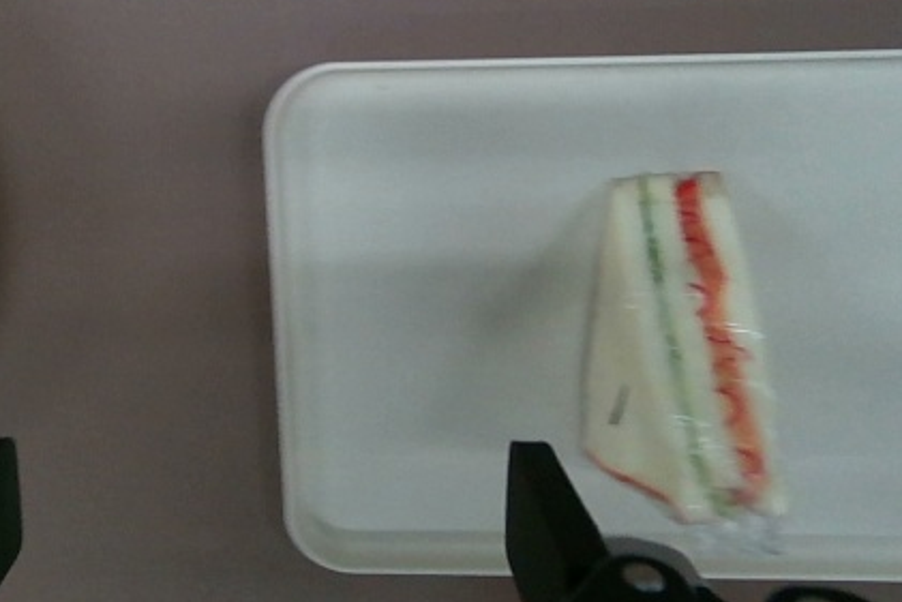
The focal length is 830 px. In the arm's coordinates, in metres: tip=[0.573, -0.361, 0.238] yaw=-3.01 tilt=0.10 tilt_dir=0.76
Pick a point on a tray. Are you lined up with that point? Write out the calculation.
Tray: at (438, 185)
Going straight down, the gripper lands at: (341, 186)
Offset right in the picture ≈ 0.044 m
Offset up in the picture ≈ 0.000 m
Picture right, in the arm's axes = (cos(yaw), sin(yaw)) = (cos(-3.01), sin(-3.01)) = (-0.991, -0.131)
Picture up, in the arm's axes = (-sin(yaw), cos(yaw)) = (0.131, -0.991)
Move = offset right · picture right + offset up · picture up = 0.044 · (-0.991, -0.131) + 0.000 · (0.131, -0.991) = (-0.044, -0.006) m
Target = tip + move = (0.573, -0.361) + (-0.044, -0.006) = (0.529, -0.367) m
Length of the move = √((-0.044)² + (-0.006)²) = 0.044 m
Lined up (within 0.02 m)? 0.044 ≥ 0.02, so no
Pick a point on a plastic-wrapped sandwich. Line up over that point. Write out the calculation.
Plastic-wrapped sandwich: at (680, 397)
Going straight down, the gripper lands at: (341, 186)
Offset right in the picture ≈ 0.135 m
Offset up in the picture ≈ -0.066 m
Picture right, in the arm's axes = (cos(yaw), sin(yaw)) = (cos(-3.01), sin(-3.01)) = (-0.991, -0.131)
Picture up, in the arm's axes = (-sin(yaw), cos(yaw)) = (0.131, -0.991)
Move = offset right · picture right + offset up · picture up = 0.135 · (-0.991, -0.131) + (-0.066) · (0.131, -0.991) = (-0.142, 0.048) m
Target = tip + move = (0.573, -0.361) + (-0.142, 0.048) = (0.431, -0.313) m
Length of the move = √((-0.142)² + 0.048²) = 0.150 m
Lined up before the move (within 0.02 m)? 0.150 ≥ 0.02, so no
